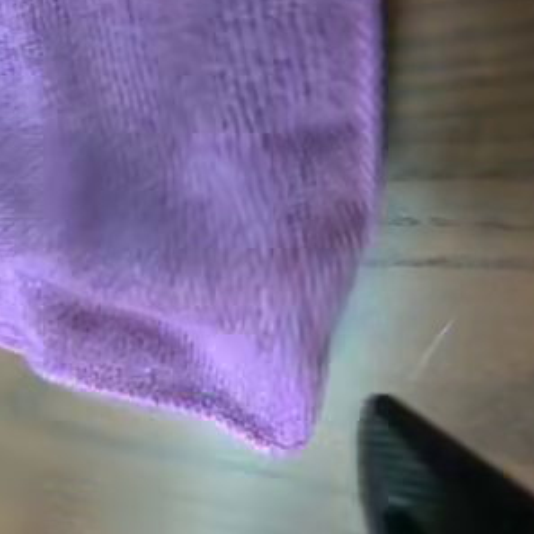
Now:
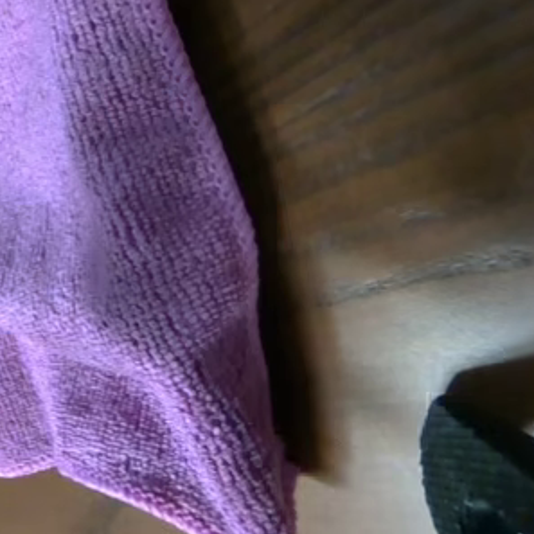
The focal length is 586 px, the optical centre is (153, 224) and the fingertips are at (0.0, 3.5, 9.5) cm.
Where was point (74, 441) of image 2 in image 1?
[80, 354]
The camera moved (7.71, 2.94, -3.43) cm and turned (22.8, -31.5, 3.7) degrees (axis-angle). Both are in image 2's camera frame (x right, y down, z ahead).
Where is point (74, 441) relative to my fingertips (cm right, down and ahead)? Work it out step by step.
Match in image 1: (80, 354)
Lens distortion: small
Without the rotation = (80, 354) rotated by (-22.8, 31.5, -3.7) degrees = (467, 671)
Parallax in x = 467 - 74 = 393 px
Pixels from centre = 467 - 153 = 314 px
Depth = (focal length · move right - pixels from centre · move ahead) / parallax = (586 · 7.71 - 314 · (-3.43)) / 393 = (4518.06 - (-1077.02)) / 393 = 5595.08 / 393 = 14.2 cm
Right of the camera = (x - centre x) · depth / focal length = (74 - 153) · 14.2 / 586 = -1.9 cm
Down from the camera = (y - centre y) · depth / focal length = (441 - 224) · 14.2 / 586 = 5.3 cm
Offset = (right, down, depth) - fingertips = (-1.9, 5.3, 14.2) - (0.0, 3.5, 9.5) = (-1.9, 1.8, 4.7) cm
Between the fingers? no
